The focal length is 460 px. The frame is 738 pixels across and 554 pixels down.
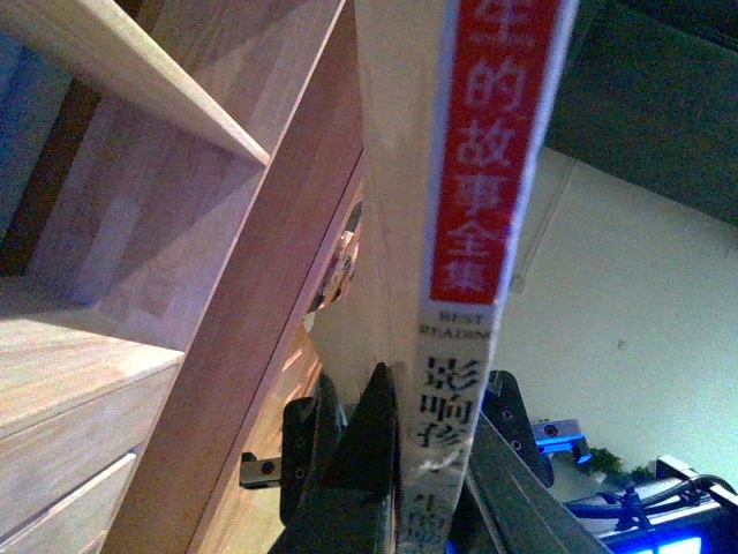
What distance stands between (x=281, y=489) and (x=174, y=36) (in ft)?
2.40

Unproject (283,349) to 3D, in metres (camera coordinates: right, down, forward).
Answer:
(-0.148, 0.113, 0.799)

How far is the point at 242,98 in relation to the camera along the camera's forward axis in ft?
2.27

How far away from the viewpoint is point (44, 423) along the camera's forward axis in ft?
1.38

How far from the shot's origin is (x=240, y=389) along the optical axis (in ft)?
2.61

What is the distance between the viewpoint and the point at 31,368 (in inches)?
18.51

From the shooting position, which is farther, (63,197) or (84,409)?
(63,197)

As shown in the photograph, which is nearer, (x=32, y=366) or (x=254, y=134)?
(x=32, y=366)

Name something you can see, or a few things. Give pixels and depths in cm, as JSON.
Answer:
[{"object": "cream-white book", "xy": [472, 232], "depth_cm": 5.1}]

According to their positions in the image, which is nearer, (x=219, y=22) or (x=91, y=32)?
(x=91, y=32)

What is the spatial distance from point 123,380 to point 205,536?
419mm

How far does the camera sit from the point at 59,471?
478 millimetres

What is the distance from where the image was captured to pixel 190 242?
688 millimetres

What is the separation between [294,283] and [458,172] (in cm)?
76.3

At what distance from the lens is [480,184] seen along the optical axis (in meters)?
0.05

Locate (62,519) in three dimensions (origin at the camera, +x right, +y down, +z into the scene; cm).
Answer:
(-34.7, 26.8, 51.7)

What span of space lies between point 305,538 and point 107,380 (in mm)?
547

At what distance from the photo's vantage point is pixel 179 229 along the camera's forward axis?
2.261 feet
